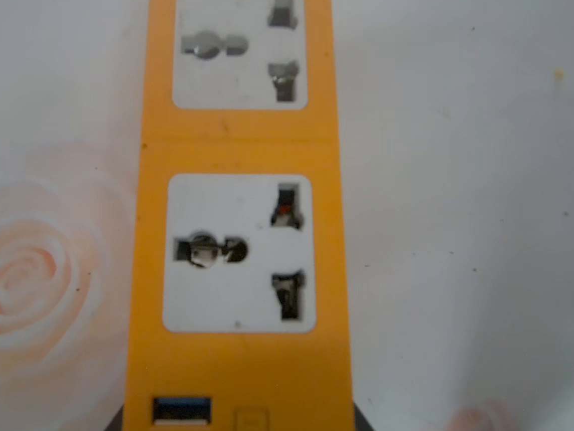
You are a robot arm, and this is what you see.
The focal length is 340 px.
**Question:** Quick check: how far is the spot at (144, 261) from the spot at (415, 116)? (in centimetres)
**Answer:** 11 centimetres

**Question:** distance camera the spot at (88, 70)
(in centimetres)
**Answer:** 11 centimetres

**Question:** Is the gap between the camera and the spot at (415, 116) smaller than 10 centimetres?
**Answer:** no

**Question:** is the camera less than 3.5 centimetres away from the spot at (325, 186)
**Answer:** no

